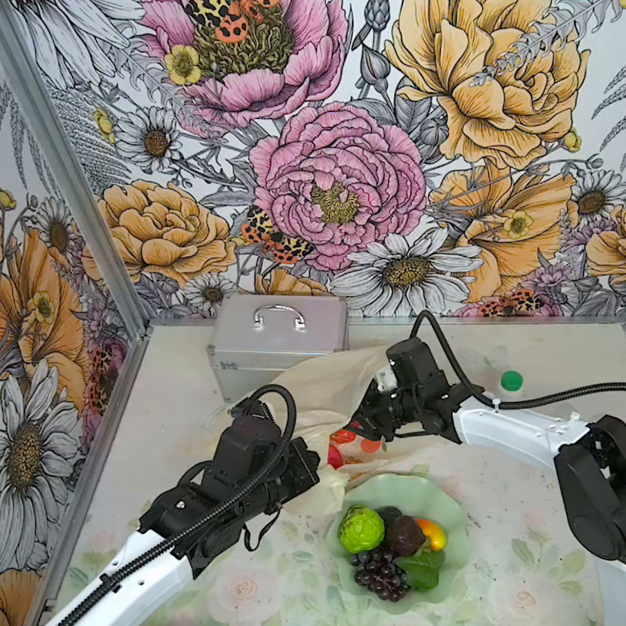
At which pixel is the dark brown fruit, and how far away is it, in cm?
(406, 536), 81.0 cm
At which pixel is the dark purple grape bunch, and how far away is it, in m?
(376, 570), 0.795 m
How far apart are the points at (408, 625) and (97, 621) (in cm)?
49.5
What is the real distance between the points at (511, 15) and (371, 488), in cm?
79.1
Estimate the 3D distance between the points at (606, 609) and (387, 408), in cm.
39.3
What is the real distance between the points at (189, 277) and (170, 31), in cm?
49.9
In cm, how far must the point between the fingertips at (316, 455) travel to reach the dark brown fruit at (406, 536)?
18.9
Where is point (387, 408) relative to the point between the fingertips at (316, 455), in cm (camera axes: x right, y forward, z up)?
10.7, 3.6, 6.8
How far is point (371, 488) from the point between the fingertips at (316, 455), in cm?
16.7
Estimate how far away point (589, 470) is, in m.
0.535
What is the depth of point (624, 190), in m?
1.039
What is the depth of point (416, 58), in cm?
86.3
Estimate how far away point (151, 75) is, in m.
0.876
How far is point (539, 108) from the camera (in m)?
0.920
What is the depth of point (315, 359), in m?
0.972
